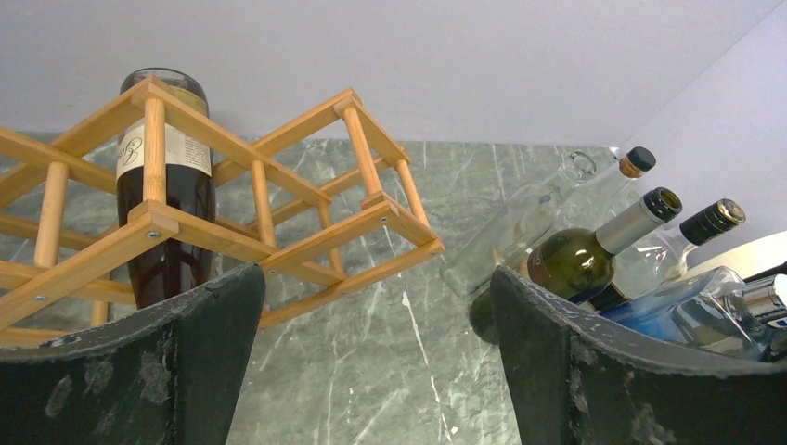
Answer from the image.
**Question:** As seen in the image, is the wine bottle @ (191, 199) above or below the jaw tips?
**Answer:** above

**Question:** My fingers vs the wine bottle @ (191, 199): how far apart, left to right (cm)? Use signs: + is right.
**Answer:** -16

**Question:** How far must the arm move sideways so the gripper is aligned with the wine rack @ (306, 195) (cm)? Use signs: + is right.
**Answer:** -9

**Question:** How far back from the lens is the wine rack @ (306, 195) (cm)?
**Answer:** 44

